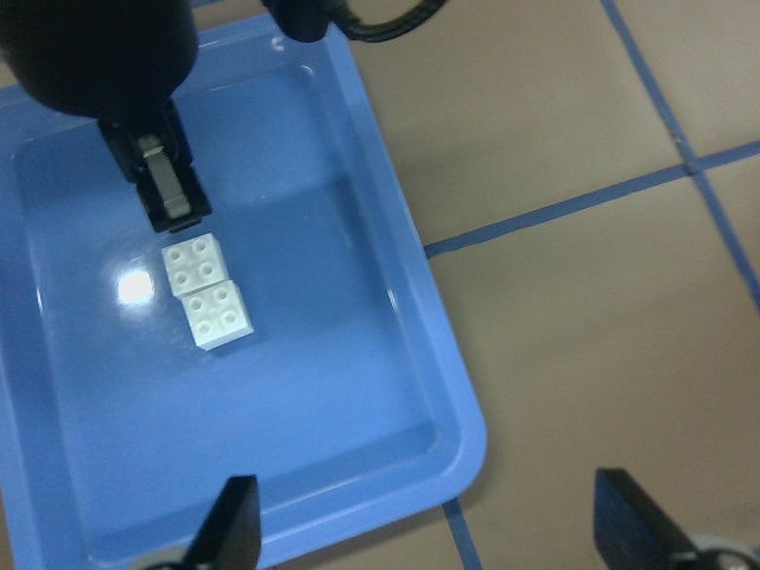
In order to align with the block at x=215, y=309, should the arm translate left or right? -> left
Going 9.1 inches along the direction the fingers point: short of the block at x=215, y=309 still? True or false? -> false
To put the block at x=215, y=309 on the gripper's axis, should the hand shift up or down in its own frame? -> up
